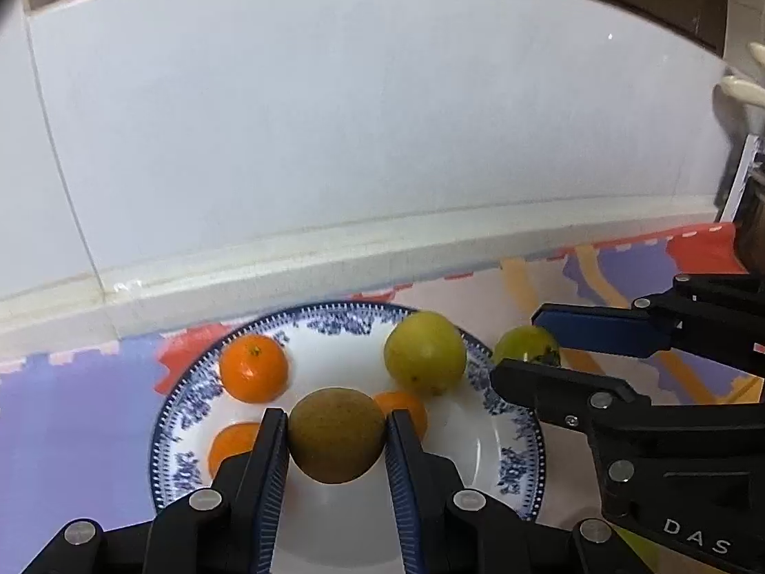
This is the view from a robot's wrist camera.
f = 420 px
Split the photo with one vertical cut so the yellowish fruit seen at x=423, y=351 and the orange seen at x=251, y=363 land in different parts: is the orange seen at x=251, y=363 in the right or left part?

left

If this photo were rotated 90 degrees counterclockwise, would the yellowish fruit seen at x=423, y=351 be below or above the orange seen at x=251, y=363?

above

